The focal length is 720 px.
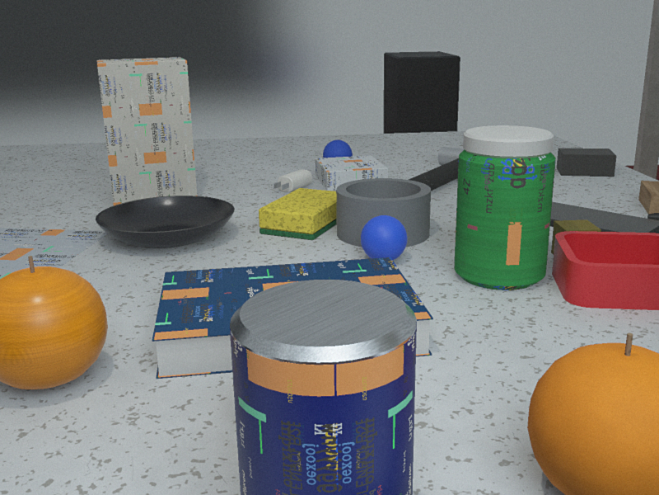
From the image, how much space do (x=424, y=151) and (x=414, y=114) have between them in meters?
0.98

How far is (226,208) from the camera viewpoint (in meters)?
0.76

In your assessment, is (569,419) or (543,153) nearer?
(569,419)

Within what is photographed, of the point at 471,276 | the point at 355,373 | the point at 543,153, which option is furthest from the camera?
the point at 471,276

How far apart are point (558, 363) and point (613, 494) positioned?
61 mm

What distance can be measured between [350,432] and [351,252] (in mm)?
434

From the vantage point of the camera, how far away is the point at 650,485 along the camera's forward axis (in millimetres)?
294

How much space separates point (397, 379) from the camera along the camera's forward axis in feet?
0.87

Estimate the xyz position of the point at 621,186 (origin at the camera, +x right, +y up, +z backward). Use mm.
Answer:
(376, 79, -921)

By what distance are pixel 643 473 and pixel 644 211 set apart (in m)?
0.58

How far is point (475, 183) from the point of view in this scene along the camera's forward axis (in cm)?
57.0

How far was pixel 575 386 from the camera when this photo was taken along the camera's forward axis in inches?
12.30

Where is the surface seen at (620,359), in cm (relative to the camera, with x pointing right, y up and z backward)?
(12.9, -4.9, -31.6)

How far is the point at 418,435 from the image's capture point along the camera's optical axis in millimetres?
394

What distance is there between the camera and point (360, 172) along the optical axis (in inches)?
36.18

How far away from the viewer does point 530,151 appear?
1.813 feet

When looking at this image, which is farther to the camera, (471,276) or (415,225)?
(415,225)
